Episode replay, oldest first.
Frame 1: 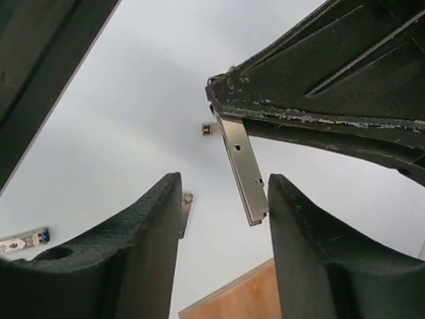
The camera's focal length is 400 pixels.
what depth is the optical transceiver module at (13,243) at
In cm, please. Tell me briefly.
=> Close to 38.8 centimetres.
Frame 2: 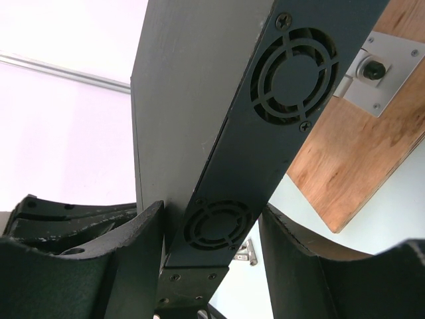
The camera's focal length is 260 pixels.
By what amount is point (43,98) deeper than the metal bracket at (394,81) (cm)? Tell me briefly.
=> 53.7 centimetres farther.
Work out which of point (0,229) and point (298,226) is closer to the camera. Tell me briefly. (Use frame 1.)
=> That's point (298,226).
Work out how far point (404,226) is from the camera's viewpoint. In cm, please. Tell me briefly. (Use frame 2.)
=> It's about 31.8 centimetres away.
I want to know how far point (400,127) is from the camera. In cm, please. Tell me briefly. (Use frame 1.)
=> Estimated at 12.3 centimetres.
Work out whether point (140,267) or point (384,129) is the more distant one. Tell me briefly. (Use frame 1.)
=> Farther: point (384,129)
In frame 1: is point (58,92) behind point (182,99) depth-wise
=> No
